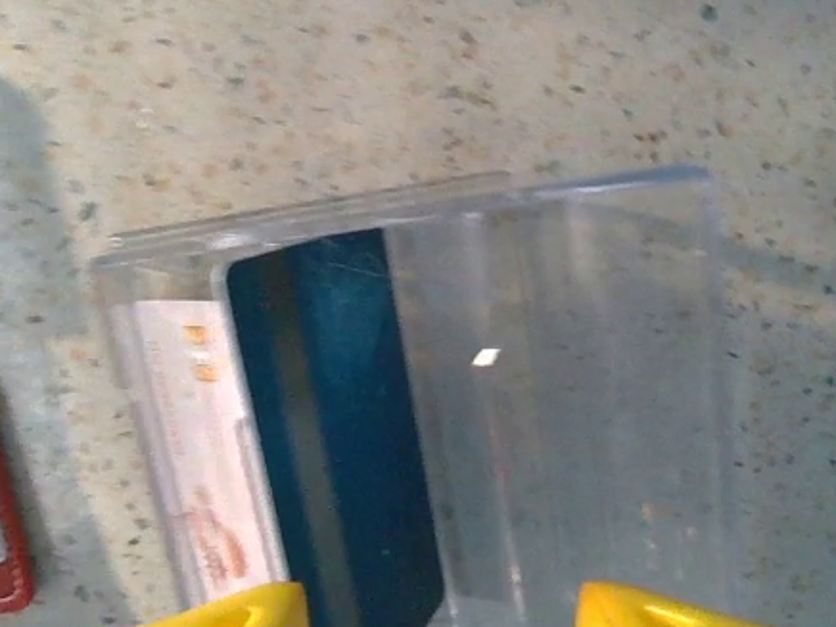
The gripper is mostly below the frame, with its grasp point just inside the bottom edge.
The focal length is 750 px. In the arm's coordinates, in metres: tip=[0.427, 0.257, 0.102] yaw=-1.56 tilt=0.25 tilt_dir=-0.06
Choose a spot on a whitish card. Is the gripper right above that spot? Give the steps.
Whitish card: pixel (188, 449)
Spot straight below the gripper: (432, 418)
Error right in the picture ≈ -0.054 m
Error up in the picture ≈ -0.004 m
Picture right, in the arm's axes = (cos(yaw), sin(yaw)) = (cos(-1.56), sin(-1.56)) = (0.011, -1.000)
Picture up, in the arm's axes = (-sin(yaw), cos(yaw)) = (1.000, 0.011)
Move = error right · picture right + error up · picture up = -0.054 · (0.011, -1.000) + (-0.004) · (1.000, 0.011) = (-0.005, 0.054) m
Target = tip + move = (0.427, 0.257) + (-0.005, 0.054) = (0.422, 0.311) m
Length of the move = √((-0.005)² + 0.054²) = 0.054 m
Lined up (within 0.02 m)? 0.054 ≥ 0.02, so no
